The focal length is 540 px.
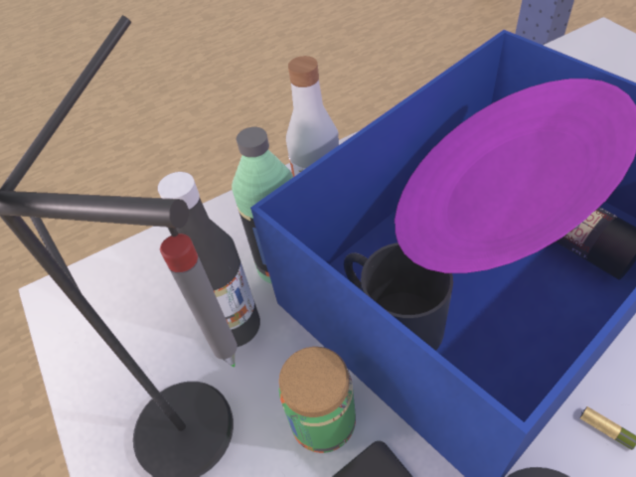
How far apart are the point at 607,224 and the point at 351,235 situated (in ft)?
0.951

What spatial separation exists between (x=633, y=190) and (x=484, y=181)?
224mm

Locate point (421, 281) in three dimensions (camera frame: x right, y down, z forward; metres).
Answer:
(0.116, 0.048, 0.597)

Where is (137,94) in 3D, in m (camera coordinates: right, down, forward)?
(-0.709, -0.565, 2.140)

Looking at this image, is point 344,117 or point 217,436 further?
point 344,117

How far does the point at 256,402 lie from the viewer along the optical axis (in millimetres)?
567

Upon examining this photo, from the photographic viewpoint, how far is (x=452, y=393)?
0.409 metres

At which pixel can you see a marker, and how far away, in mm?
[199,295], 267 mm

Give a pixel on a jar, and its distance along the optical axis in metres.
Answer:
(318, 398), 0.453 metres

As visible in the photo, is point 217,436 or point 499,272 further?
point 499,272

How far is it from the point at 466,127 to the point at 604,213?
183 millimetres

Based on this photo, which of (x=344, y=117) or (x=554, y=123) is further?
(x=344, y=117)

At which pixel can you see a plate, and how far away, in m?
(518, 176), 0.532 m

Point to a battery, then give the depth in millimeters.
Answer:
(609, 427), 503 millimeters

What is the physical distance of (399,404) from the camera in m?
0.520

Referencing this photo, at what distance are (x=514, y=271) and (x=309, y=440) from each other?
31.3 centimetres

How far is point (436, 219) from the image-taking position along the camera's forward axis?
0.570 m

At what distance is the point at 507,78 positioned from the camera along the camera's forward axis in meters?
0.691

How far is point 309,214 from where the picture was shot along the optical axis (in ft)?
1.887

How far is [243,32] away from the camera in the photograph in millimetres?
2365

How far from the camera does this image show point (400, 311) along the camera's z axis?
0.611 metres
